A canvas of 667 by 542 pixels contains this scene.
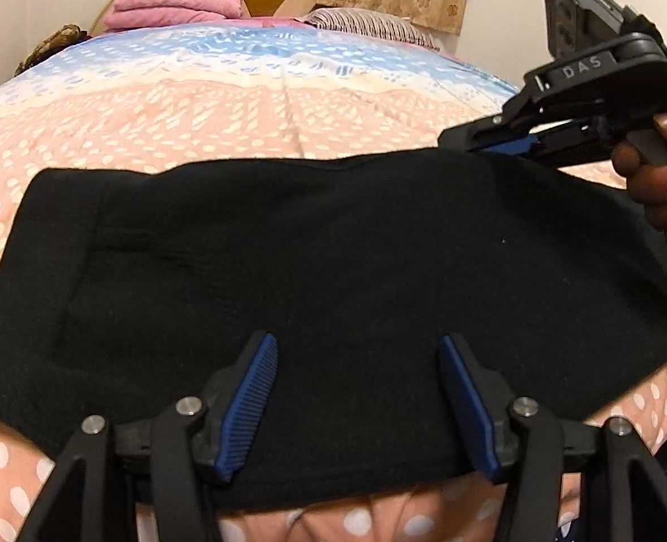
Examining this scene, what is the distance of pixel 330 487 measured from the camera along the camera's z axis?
0.277 ft

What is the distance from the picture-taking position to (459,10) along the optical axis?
1.531 meters

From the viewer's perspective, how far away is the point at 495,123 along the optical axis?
169 mm

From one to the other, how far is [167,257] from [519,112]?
0.181 meters

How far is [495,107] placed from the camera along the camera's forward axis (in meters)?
0.506

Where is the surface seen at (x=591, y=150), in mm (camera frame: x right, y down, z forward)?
(164, -76, 167)

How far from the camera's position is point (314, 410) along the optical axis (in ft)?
0.325

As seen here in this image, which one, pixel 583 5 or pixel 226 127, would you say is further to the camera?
pixel 226 127

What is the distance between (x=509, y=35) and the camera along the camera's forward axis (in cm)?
163.1

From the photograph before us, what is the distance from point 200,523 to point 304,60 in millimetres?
605

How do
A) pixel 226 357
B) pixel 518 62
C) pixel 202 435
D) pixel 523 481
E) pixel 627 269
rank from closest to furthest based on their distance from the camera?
pixel 523 481 → pixel 202 435 → pixel 226 357 → pixel 627 269 → pixel 518 62

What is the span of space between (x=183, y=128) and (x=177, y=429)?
25.2 centimetres

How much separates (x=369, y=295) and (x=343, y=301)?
10mm

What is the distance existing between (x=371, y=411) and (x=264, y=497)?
0.042 meters

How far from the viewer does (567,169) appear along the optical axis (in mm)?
289

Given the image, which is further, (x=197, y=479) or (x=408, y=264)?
(x=408, y=264)

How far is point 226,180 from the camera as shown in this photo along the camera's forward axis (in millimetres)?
143

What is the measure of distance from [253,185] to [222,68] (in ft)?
1.237

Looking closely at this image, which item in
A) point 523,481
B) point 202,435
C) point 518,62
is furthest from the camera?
point 518,62

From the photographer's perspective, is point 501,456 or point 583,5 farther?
point 583,5

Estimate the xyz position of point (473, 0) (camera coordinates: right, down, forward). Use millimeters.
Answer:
(814, -1610, 1477)

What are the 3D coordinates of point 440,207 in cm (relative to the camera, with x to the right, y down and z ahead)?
(5.0, -3.0, 15.6)

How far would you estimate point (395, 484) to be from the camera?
87 mm
